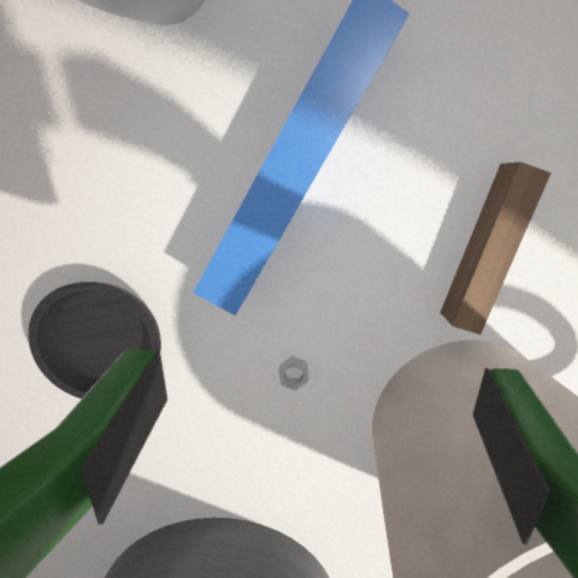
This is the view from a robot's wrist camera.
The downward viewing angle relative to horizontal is 75°.
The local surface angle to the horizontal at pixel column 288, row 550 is 89°.
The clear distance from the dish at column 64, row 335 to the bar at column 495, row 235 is 4.9 inches.
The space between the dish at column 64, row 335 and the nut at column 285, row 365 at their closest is 2.1 inches.
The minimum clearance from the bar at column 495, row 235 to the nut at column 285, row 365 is 2.6 inches.
